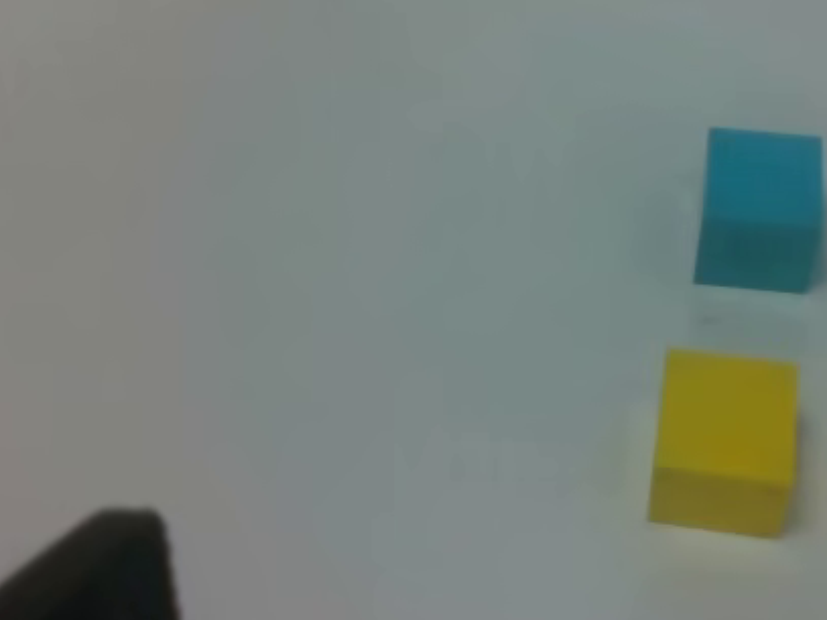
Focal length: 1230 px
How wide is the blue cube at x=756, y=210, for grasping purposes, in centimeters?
Approximately 3.9cm.
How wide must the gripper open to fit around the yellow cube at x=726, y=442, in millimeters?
40mm, roughly.
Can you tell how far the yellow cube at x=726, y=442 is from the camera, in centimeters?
35.3cm, roughly.
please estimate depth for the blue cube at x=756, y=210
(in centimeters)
Depth: 40.5cm.
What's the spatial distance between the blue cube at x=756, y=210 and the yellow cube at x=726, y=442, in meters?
Best guess: 0.086m.
